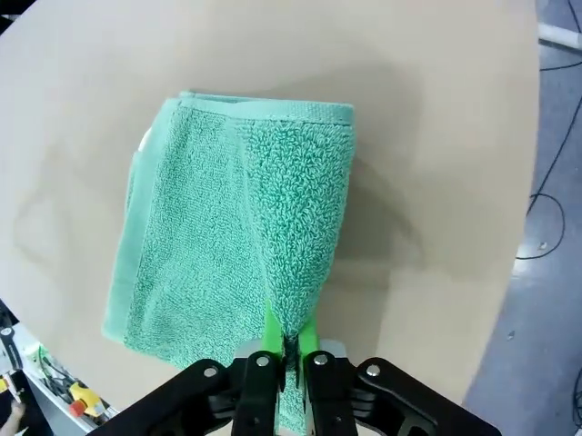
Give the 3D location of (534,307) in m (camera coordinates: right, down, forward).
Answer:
(0.835, 0.283, 0.898)

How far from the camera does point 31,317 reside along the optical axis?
0.453 m

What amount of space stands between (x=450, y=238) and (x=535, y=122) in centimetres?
8.2

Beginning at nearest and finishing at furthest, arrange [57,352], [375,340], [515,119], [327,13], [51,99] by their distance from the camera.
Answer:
[515,119]
[327,13]
[375,340]
[51,99]
[57,352]

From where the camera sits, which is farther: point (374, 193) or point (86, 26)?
point (86, 26)

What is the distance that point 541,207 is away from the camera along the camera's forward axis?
839mm

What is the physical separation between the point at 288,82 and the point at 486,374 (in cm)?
128.3

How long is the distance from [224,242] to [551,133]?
1082mm

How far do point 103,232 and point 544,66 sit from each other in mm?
1202

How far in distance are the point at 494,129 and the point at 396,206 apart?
0.230ft

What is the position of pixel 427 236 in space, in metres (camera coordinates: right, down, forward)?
(0.075, 0.006, 0.173)

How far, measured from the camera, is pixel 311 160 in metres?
0.121

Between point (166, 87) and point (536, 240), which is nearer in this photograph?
point (166, 87)

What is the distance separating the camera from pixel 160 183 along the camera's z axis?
193mm

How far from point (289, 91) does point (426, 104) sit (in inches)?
3.17

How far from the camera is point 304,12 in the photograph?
173 millimetres

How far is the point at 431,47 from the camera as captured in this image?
150mm

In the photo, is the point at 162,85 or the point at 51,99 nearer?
the point at 162,85

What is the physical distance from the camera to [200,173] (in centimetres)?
18.5

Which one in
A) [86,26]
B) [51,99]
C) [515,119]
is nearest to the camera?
[515,119]

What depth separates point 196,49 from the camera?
8.14 inches

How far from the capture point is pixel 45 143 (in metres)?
0.318

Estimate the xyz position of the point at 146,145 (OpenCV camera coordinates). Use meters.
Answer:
(-0.095, -0.052, 0.197)
